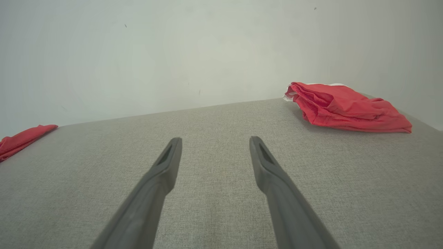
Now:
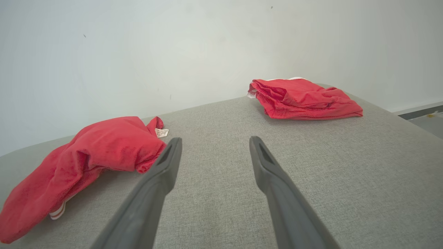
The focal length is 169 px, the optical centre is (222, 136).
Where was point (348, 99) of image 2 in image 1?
[397, 113]
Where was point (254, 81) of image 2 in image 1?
[293, 83]
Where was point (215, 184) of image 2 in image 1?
[251, 186]
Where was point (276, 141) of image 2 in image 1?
[316, 149]
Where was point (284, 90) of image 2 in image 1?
[331, 97]
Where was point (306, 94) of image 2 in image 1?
[354, 103]
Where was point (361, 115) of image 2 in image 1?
[409, 132]
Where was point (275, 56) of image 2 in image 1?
[312, 60]
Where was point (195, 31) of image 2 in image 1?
[233, 29]
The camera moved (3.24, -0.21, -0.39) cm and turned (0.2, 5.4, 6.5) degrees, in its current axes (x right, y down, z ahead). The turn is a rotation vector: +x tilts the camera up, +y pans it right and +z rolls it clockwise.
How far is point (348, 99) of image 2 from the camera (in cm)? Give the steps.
Same point in image 1: (397, 113)
Lens distortion: too large to triangulate
Estimated depth: about 28.6 cm
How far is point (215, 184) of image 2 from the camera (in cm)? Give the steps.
Same point in image 1: (251, 186)
Lens distortion: small
Corrected for the turn = (251, 186) rotated by (-0.2, -5.4, -6.5) degrees = (240, 183)
Disparity in x = 240 - 215 = 25 px
Pixels from centre = 240 - 222 = 18 px
Depth = (focal length * move right - pixels from centre * move ahead) / disparity = (169 * 3.24 - 18 * (-0.39)) / 25 = (547.56 - (-7.02)) / 25 = 554.58 / 25 = 22.2 cm
